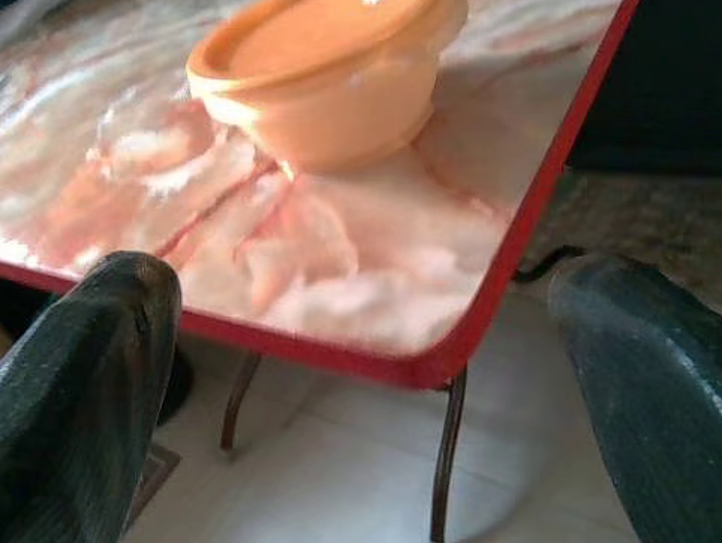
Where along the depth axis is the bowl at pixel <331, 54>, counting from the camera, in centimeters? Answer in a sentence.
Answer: Relative to the camera, the bowl at pixel <331, 54> sits at a depth of 21.8 centimeters.
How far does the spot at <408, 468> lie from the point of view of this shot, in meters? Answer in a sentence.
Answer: From the lens, the spot at <408, 468> is about 0.897 meters away.
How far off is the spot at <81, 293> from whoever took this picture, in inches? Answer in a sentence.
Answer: The distance from the camera to the spot at <81, 293> is 3.1 inches.
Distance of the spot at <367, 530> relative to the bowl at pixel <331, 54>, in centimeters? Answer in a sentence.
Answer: The vector from the bowl at pixel <331, 54> to the spot at <367, 530> has a length of 76.9 centimeters.
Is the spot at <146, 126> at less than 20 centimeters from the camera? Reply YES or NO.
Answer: NO
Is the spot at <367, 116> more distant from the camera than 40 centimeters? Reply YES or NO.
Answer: NO
